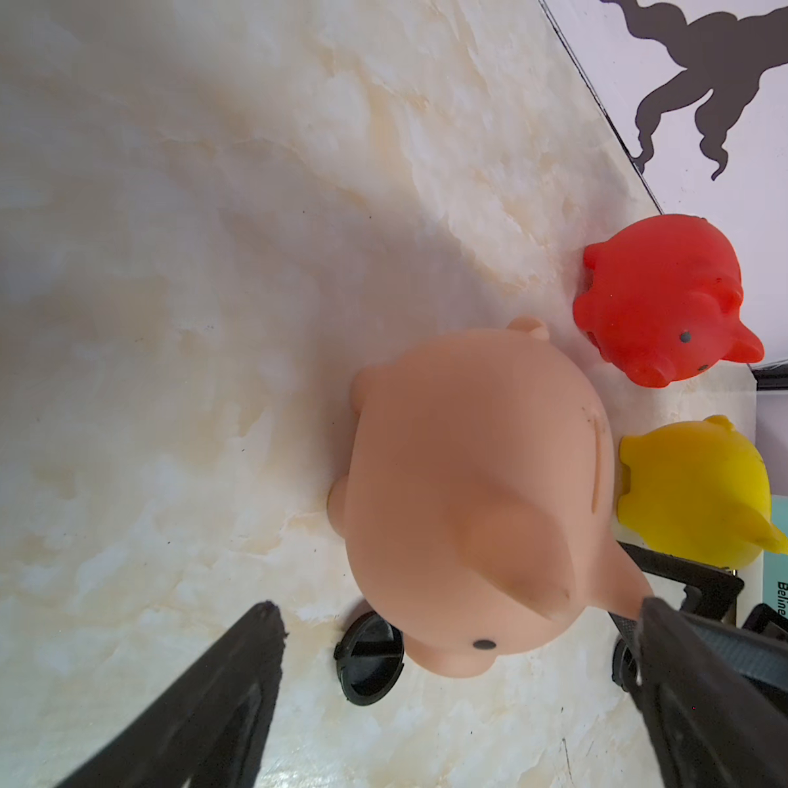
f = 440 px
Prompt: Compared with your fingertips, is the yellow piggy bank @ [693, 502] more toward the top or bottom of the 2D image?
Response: top

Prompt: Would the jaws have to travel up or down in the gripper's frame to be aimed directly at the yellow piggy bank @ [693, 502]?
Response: down

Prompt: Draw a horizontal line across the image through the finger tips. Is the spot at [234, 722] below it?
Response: yes

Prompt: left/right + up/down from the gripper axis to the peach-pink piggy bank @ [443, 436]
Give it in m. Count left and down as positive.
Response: 0.003, -0.014

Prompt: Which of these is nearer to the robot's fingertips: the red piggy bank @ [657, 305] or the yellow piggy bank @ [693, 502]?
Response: red piggy bank

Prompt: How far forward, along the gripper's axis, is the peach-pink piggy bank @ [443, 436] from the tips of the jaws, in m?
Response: 0.048

